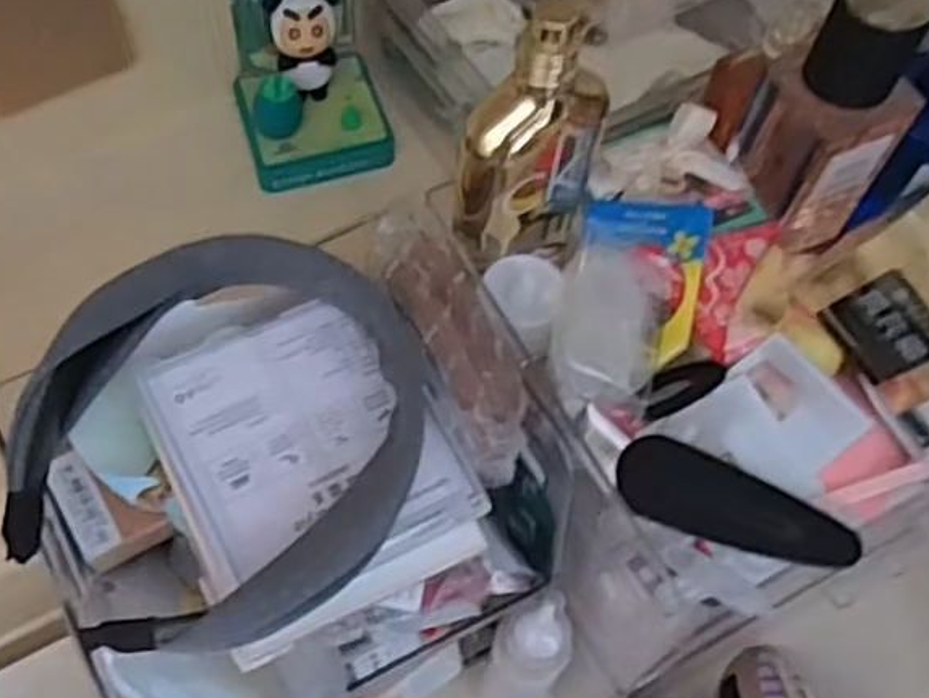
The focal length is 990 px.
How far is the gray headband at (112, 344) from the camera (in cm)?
34.4
